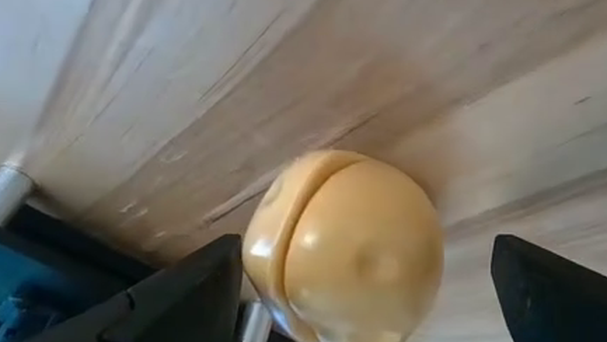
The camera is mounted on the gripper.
Q1. What depth would a depth sensor at the camera report for the spot at pixel (79, 303), in millimeters? Write numbers in words.
A1. one hundred sixty-nine millimetres

Q2. Range to the spot at pixel (429, 187), in millimeters? Write numbers in words.
A2. one hundred eighteen millimetres

Q3. Tell me the distance from the viewpoint to the spot at pixel (517, 9). Use millimeters. Write numbers in words.
A3. seventy-eight millimetres

Q4. How far into the scene is the spot at pixel (56, 91), counting from the camera, in millimeters? Write numbers in words.
A4. one hundred twenty-two millimetres

Q5. What's the depth to the spot at pixel (285, 31), in millimeters? Write numbers in words.
A5. ninety-four millimetres

Q6. In this picture, how far from the camera is the spot at pixel (250, 264), in millimeters? Write numbers in words.
A6. ninety-six millimetres

Q7. the depth at the spot at pixel (121, 195), in millimeters? Write numbers in words.
A7. one hundred fifty-three millimetres

Q8. I'd like to know the distance between the spot at pixel (56, 91) and the spot at pixel (285, 31). Use millimeters. Write numbers in words.
A8. sixty-seven millimetres

